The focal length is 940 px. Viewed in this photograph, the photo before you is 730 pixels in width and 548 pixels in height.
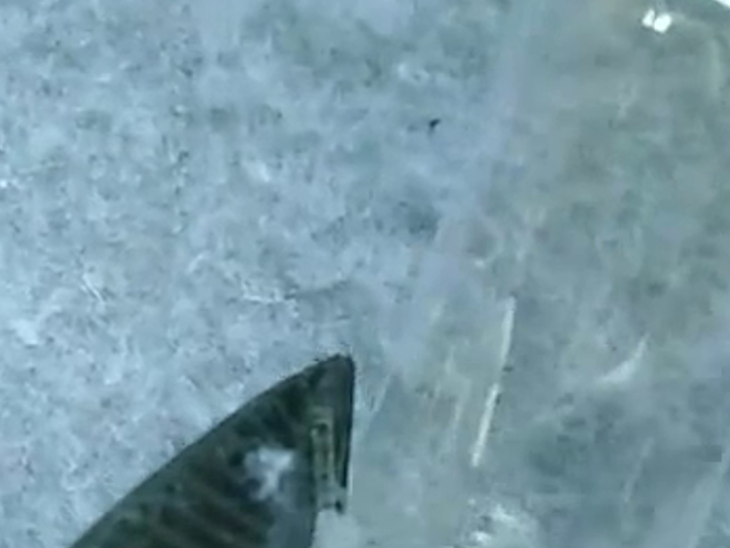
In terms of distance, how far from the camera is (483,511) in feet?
0.45

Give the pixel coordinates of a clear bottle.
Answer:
[651, 187]

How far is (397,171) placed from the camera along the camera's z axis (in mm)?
141

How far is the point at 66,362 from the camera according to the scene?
165mm

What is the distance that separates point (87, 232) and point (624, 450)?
93 millimetres

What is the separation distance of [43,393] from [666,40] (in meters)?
0.12

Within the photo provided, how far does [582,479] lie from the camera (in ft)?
0.43

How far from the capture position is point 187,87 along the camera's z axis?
0.15m

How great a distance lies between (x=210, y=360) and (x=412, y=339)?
3.4cm

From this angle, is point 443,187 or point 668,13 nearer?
point 668,13

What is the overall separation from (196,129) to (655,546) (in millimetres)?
93

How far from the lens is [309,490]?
109mm

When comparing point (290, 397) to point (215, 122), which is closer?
point (290, 397)

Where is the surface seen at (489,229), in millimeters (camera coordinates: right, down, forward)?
(18, -6, 135)

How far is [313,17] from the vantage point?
14.5cm

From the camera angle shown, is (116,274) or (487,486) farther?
(116,274)

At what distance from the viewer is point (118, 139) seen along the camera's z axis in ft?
0.52

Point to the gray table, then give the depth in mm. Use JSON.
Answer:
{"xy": [61, 171], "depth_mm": 163}

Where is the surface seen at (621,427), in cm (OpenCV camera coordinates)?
(3.6, 2.1, 13.0)
